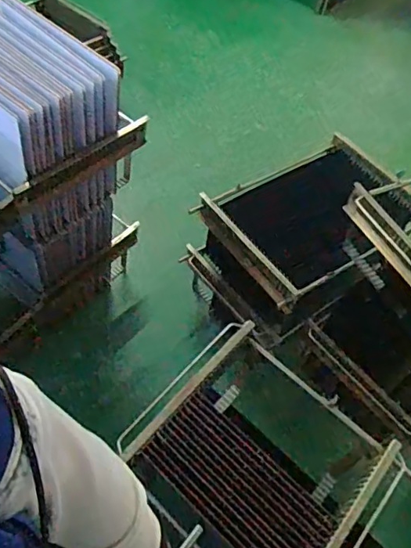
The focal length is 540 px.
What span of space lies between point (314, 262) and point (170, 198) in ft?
3.119

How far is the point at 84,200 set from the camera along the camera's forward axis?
4.742ft

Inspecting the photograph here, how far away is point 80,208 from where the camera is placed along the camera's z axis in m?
1.462

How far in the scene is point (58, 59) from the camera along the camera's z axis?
129.2cm

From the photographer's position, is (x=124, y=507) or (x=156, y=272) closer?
(x=124, y=507)

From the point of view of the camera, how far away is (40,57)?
1.285m

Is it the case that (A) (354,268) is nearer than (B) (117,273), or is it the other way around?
(A) (354,268)

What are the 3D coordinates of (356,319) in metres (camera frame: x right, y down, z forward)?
(0.433, 0.129, 1.612)

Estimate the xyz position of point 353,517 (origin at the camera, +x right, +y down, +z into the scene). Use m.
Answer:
(0.262, 0.433, 1.020)

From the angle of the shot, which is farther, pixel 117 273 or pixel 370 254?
pixel 117 273

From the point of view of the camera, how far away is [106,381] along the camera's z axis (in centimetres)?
181.6

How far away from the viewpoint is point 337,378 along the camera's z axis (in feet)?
5.428

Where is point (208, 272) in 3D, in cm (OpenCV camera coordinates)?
(0.9, -0.6, 179.0)

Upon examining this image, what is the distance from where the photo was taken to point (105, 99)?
4.105ft

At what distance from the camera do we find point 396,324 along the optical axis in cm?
156.5

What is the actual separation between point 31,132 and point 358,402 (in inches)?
46.20

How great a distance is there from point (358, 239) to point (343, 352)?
0.345 metres

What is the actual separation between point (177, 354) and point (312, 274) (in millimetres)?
544

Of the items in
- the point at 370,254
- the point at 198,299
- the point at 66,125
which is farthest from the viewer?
the point at 198,299

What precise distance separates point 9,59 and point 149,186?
3.607 feet

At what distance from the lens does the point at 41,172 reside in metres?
1.257

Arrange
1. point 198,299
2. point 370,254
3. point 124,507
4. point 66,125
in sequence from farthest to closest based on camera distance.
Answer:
point 198,299 → point 370,254 → point 66,125 → point 124,507

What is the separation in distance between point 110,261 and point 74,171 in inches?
21.25
